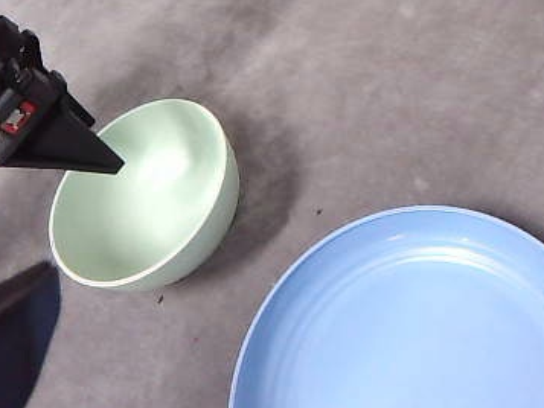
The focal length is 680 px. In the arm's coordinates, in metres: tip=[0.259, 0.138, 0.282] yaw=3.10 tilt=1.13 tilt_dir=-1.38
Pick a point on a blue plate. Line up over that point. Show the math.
Blue plate: pixel (409, 355)
Spot straight below the gripper: below the image
Error right in the image ≈ -0.060 m
Error up in the image ≈ 0.083 m
Image right, in the arm's axes = (cos(yaw), sin(yaw)) = (cos(3.10), sin(3.10)) = (-0.999, 0.042)
Image up, in the arm's axes = (-sin(yaw), cos(yaw)) = (-0.042, -0.999)
Move = error right · image right + error up · image up = -0.060 · (-0.999, 0.042) + 0.083 · (-0.042, -0.999) = (0.056, -0.085) m
New position = tip + move = (0.259, 0.138) + (0.056, -0.085) = (0.315, 0.053) m
Length of the move = √(0.056² + (-0.085)²) = 0.102 m
Lined up before moving (within 0.02 m)? 0.102 ≥ 0.02, so no
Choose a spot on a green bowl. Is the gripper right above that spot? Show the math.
Green bowl: pixel (134, 229)
Spot straight below the gripper: below the image
Error right in the image ≈ -0.247 m
Error up in the image ≈ 0.196 m
Image right, in the arm's axes = (cos(yaw), sin(yaw)) = (cos(3.10), sin(3.10)) = (-0.999, 0.042)
Image up, in the arm's axes = (-sin(yaw), cos(yaw)) = (-0.042, -0.999)
Move = error right · image right + error up · image up = -0.247 · (-0.999, 0.042) + 0.196 · (-0.042, -0.999) = (0.239, -0.206) m
New position = tip + move = (0.259, 0.138) + (0.239, -0.206) = (0.498, -0.068) m
Length of the move = √(0.239² + (-0.206)²) = 0.316 m
Lined up (within 0.02 m)? 0.316 ≥ 0.02, so no
